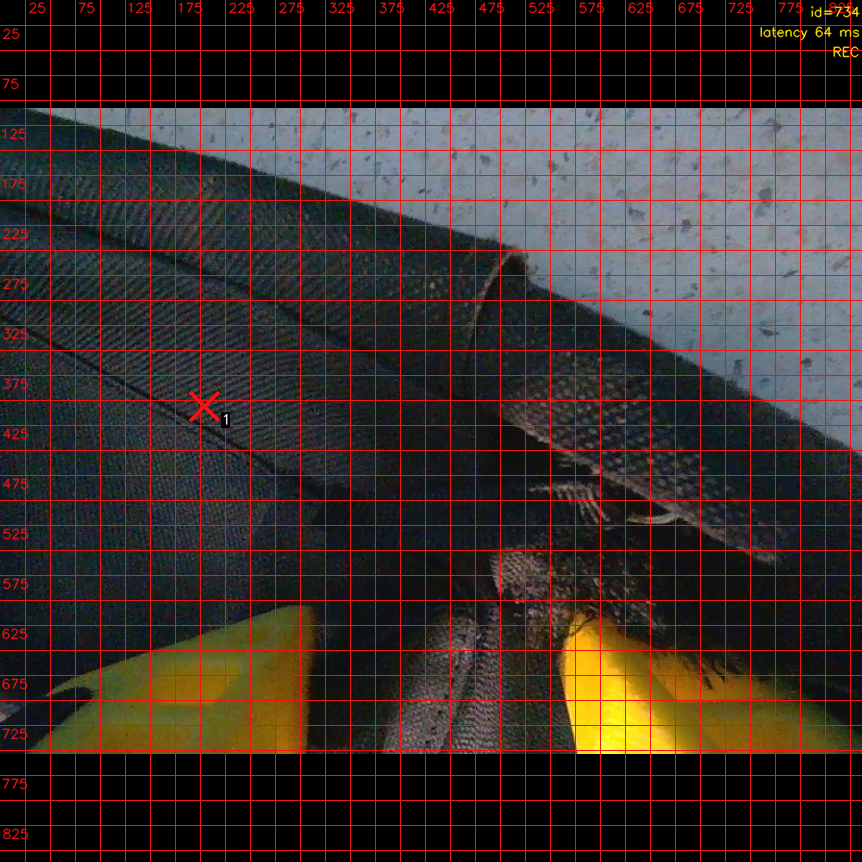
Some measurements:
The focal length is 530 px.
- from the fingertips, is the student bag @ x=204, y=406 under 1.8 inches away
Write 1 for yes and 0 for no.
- 0
